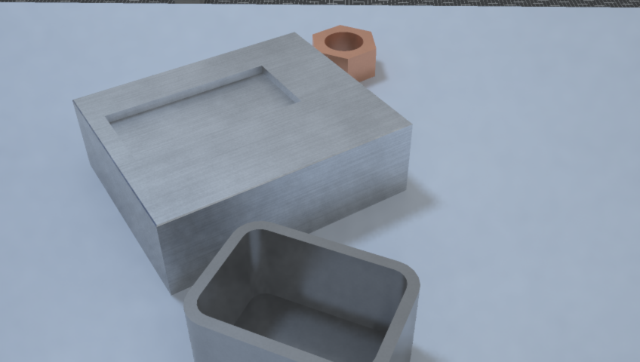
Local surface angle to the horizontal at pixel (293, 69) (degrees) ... 0
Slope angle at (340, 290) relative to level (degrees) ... 90
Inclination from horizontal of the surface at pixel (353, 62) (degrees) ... 90
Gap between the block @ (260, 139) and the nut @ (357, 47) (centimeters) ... 1.9
